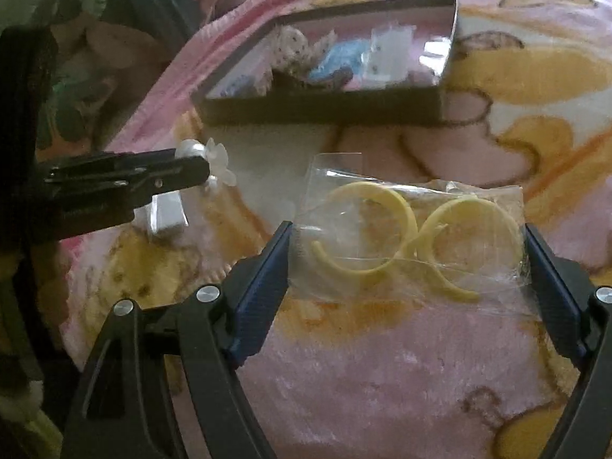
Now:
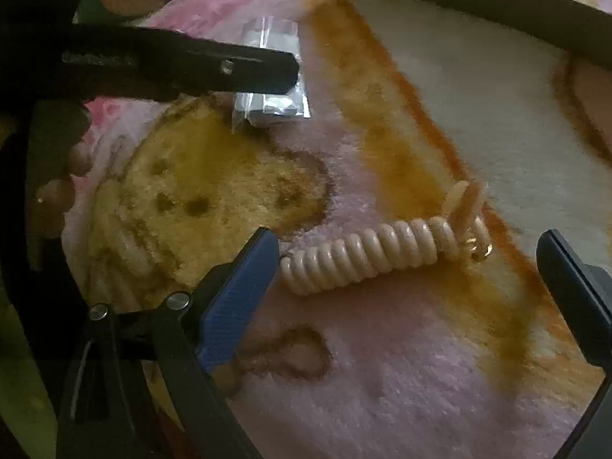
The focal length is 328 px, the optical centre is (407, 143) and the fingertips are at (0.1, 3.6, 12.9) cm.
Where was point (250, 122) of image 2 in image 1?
[158, 236]
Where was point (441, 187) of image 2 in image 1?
[252, 242]
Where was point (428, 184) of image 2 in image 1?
[246, 242]
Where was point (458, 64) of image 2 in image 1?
[261, 164]
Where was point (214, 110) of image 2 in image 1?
[140, 236]
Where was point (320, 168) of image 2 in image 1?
[196, 250]
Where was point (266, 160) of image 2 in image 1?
[171, 255]
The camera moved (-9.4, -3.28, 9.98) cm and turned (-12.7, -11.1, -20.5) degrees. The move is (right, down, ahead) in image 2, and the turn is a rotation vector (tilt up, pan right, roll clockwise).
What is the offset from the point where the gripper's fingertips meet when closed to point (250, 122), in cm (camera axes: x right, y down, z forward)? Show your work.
Match in image 1: (158, 236)
Lens distortion: too large to triangulate
Estimated depth: about 15.8 cm
Right of the camera: about -8.3 cm
Down from the camera: about -1.1 cm
From the fingertips = (right, down, depth) - fingertips = (-8.3, -1.1, 15.8) - (0.1, 3.6, 12.9) = (-8.4, -4.7, 2.9) cm
Would closing now pinch that exact spot? no
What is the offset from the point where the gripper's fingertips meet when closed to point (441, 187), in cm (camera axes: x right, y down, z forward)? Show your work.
Match in image 1: (252, 242)
Lens distortion: too large to triangulate
Estimated depth: about 13.9 cm
Right of the camera = (x - centre x) * depth / focal length = (441 - 407) * 13.9 / 328 = 1.4 cm
Down from the camera = (y - centre y) * depth / focal length = (187 - 143) * 13.9 / 328 = 1.9 cm
From the fingertips = (right, down, depth) - fingertips = (1.4, 1.9, 13.9) - (0.1, 3.6, 12.9) = (1.3, -1.7, 1.0) cm
Would closing now pinch that exact spot? maybe
